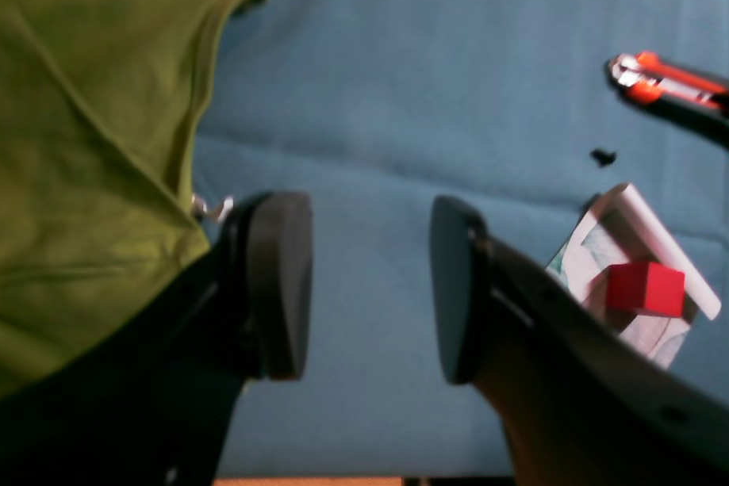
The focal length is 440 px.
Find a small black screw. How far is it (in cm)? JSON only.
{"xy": [604, 156], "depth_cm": 29.8}
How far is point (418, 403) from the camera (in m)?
0.244
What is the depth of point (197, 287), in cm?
8.0
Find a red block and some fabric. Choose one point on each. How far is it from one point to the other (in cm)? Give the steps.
Red block: pixel (642, 283), depth ≈ 26.5 cm
Fabric: pixel (36, 63), depth ≈ 19.7 cm
Offset across the image ≈ 33.7 cm
Depth offset = 26.5 - 19.7 = 6.8 cm
Total distance = √(offset across the image² + depth offset²) = √(33.7² + 6.8²) = 34.4 cm
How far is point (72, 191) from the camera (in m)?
0.199
